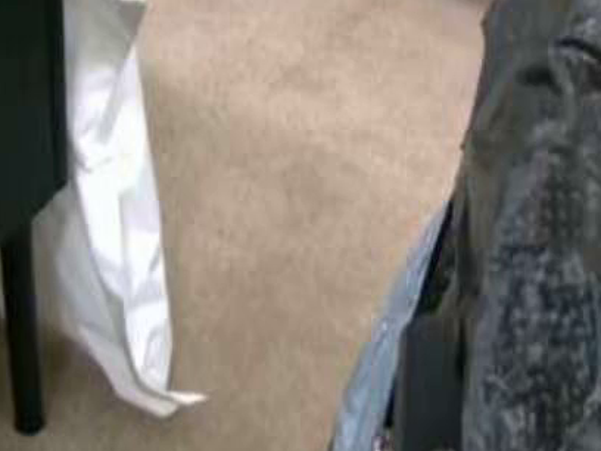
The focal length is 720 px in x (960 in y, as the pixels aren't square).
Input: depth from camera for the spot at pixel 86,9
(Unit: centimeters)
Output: 59.5 cm
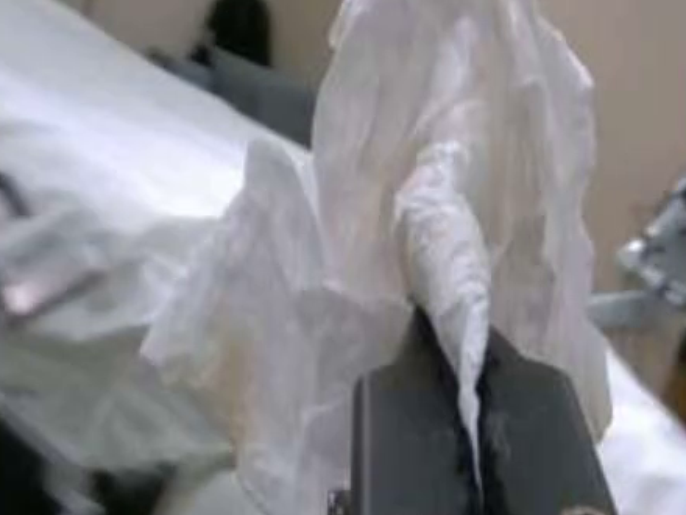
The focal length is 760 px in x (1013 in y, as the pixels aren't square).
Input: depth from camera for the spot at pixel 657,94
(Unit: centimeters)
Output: 325.9 cm
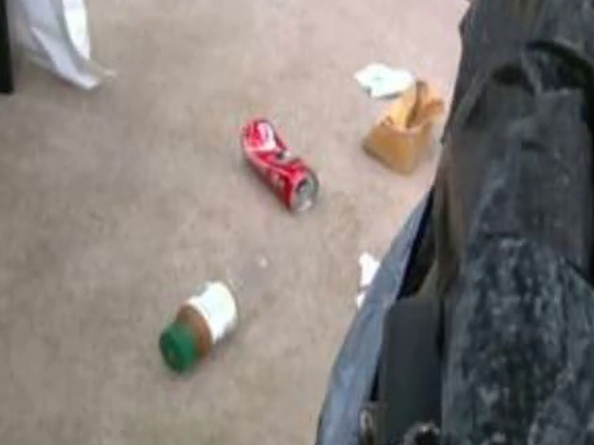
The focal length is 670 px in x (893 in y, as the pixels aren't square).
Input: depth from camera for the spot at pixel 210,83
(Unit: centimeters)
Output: 128.3 cm
